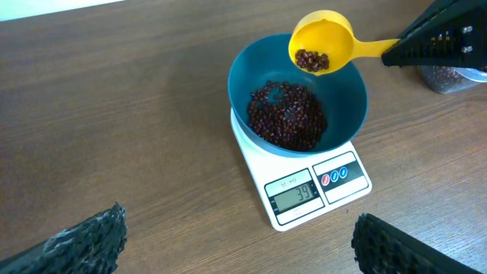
remaining stroke from the jaw tips to the display (cm): 19.0
TCP lateral offset to the scoop at (323, 33) (cm; use signs: + is right): 8.0
the bowl at (262, 64) lateral side relative to the gripper: right
axial distance tip to the bowl at (262, 64) (cm): 28.9
the display lateral position vs fingertips (cm; count right as positive): 7.2
lens-to-scoop at (323, 33) distance (cm): 24.4
